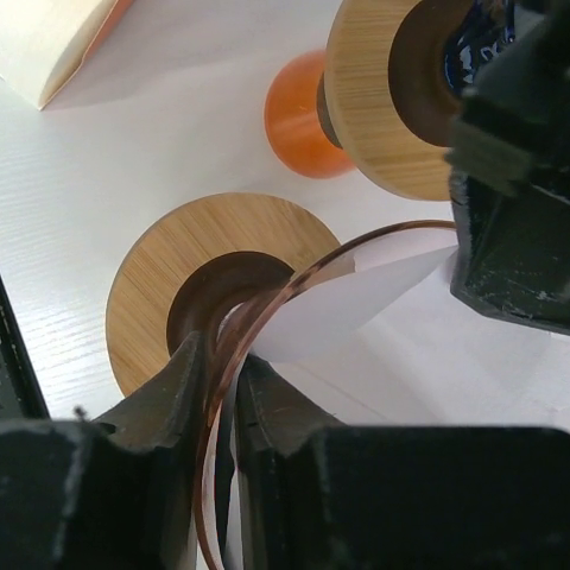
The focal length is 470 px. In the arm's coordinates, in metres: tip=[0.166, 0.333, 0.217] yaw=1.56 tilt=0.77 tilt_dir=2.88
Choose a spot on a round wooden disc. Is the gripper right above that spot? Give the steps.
Round wooden disc: pixel (214, 226)
Going straight down, the gripper lands at: (191, 309)
Gap right in the picture ≈ 0.011 m
Gap up in the picture ≈ 0.036 m
Picture right, in the arm's axes = (cos(yaw), sin(yaw)) = (cos(1.56), sin(1.56)) = (0.011, 1.000)
Picture up, in the arm's axes = (-sin(yaw), cos(yaw)) = (-1.000, 0.011)
Move = gap right × picture right + gap up × picture up = 0.011 × (0.011, 1.000) + 0.036 × (-1.000, 0.011) = (-0.036, 0.011) m
Target = tip + move = (0.166, 0.333) + (-0.036, 0.011) = (0.130, 0.344) m
Length of the move = √((-0.036)² + 0.011²) = 0.038 m
Lined up (within 0.02 m)? 0.038 ≥ 0.02, so no
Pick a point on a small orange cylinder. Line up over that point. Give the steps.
Small orange cylinder: pixel (299, 141)
Going straight down, the gripper lands at: (191, 309)
Gap right in the picture ≈ 0.092 m
Gap up in the picture ≈ 0.088 m
Picture right, in the arm's axes = (cos(yaw), sin(yaw)) = (cos(1.56), sin(1.56)) = (0.011, 1.000)
Picture up, in the arm's axes = (-sin(yaw), cos(yaw)) = (-1.000, 0.011)
Move = gap right × picture right + gap up × picture up = 0.092 × (0.011, 1.000) + 0.088 × (-1.000, 0.011) = (-0.087, 0.093) m
Target = tip + move = (0.166, 0.333) + (-0.087, 0.093) = (0.079, 0.426) m
Length of the move = √((-0.087)² + 0.093²) = 0.127 m
Lined up before the move (within 0.02 m)? 0.127 ≥ 0.02, so no
